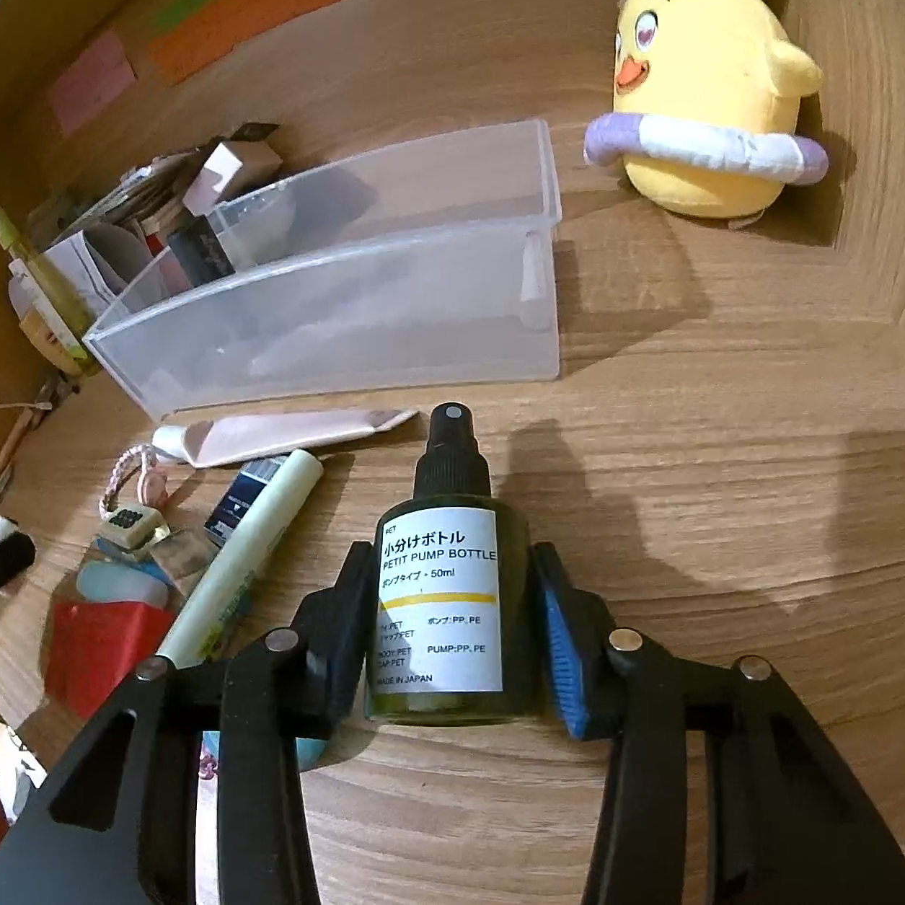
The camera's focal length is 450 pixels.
Q1. If you widened the canvas to add room next to the yellow plush chick at pixel [694, 154] on the side away from the dark pump bottle at pixel [450, 655], which edge would you extend, left or right?
A1. right

Q2. Held up as a printed transparency and seen from its printed side, which side of the yellow plush chick at pixel [694, 154] would the dark pump bottle at pixel [450, 655] be on, left or right?
A2. left

